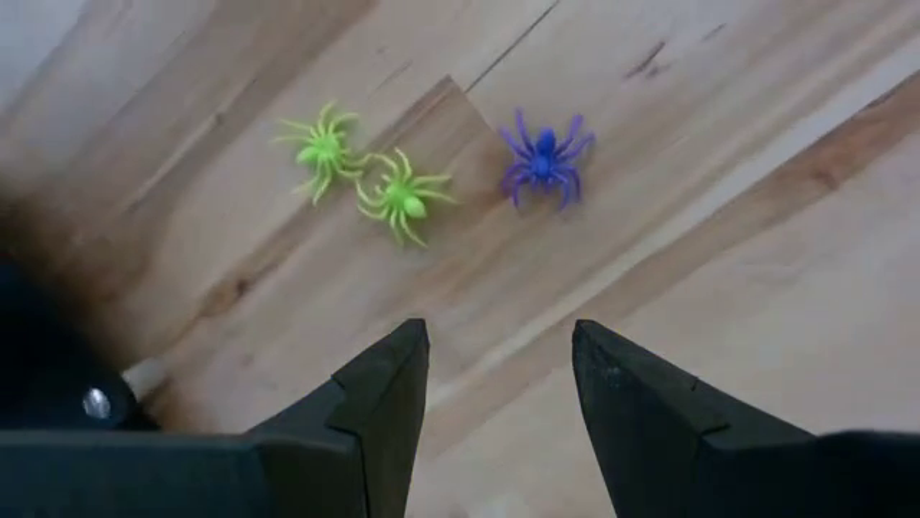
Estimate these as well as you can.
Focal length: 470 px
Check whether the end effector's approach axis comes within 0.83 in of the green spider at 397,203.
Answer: No.
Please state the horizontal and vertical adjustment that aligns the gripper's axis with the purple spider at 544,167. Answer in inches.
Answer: Right by 0.6 in / up by 1.3 in.
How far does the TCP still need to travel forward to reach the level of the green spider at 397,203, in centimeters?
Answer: 6.3 cm.
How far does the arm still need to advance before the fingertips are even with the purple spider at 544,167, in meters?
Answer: 0.059 m.
